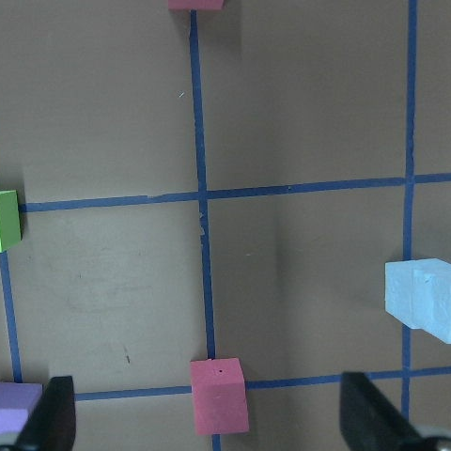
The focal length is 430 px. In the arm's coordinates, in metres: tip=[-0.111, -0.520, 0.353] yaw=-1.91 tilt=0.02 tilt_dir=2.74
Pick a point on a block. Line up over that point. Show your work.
Block: pixel (217, 380)
Spot straight below the gripper: (181, 237)
Error right in the image: about 0.038 m
Error up in the image: about -0.161 m
Image right, in the arm's axes = (cos(yaw), sin(yaw)) = (cos(-1.91), sin(-1.91)) = (-0.333, -0.943)
Image up, in the arm's axes = (-sin(yaw), cos(yaw)) = (0.943, -0.333)
Move = error right * image right + error up * image up = 0.038 * (-0.333, -0.943) + (-0.161) * (0.943, -0.333) = (-0.164, 0.018) m
New position = tip + move = (-0.111, -0.520) + (-0.164, 0.018) = (-0.275, -0.502) m
Length of the move = sqrt((-0.164)^2 + 0.018^2) = 0.165 m
Already lined up (within 0.02 m)? 0.165 >= 0.02, so no
